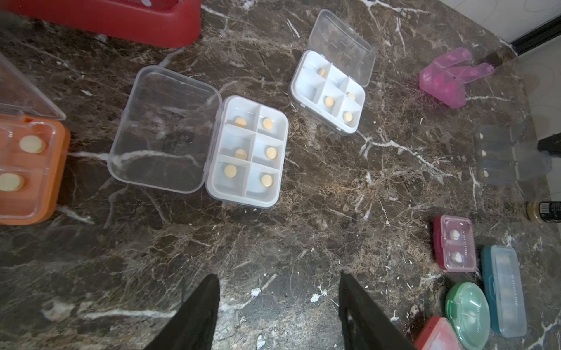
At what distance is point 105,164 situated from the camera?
0.512 feet

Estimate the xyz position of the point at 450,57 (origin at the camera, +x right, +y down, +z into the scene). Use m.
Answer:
(0.259, -0.165, 0.293)

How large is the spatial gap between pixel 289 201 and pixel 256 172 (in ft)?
0.160

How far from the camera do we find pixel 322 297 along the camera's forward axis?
20.4 cm

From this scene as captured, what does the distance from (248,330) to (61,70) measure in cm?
25.4

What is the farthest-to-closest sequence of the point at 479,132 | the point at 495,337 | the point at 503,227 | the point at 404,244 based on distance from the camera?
the point at 479,132, the point at 503,227, the point at 495,337, the point at 404,244

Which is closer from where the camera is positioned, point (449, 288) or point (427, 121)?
point (449, 288)

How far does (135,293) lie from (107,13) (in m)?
0.199

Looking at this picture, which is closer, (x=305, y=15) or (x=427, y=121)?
(x=305, y=15)

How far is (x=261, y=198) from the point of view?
185mm

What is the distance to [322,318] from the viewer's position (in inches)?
7.89

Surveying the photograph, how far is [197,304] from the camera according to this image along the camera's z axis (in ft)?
0.243

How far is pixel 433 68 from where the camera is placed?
31.5cm

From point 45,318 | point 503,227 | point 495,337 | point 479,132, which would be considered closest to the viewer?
point 45,318

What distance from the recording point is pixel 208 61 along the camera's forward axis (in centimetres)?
20.1

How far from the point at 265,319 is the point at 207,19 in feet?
0.945

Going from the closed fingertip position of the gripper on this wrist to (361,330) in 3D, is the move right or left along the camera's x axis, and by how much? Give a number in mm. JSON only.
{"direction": "right", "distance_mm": 31}

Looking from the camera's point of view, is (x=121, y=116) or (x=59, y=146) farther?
(x=121, y=116)

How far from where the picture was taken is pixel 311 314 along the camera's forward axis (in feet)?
0.645

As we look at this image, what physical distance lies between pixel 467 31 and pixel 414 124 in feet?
1.019

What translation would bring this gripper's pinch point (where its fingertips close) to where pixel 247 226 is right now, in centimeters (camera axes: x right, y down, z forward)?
(-3.0, -0.4, 9.3)

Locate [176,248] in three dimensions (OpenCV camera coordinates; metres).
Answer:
(-0.084, 0.057, 0.165)

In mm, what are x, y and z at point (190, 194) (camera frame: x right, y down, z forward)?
(-78, 17, 175)

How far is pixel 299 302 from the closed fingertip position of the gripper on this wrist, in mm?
122

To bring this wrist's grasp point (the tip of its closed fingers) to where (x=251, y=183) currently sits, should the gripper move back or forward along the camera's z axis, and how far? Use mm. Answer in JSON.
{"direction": "forward", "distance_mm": 91}

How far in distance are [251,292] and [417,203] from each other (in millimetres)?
250

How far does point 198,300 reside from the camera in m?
0.076
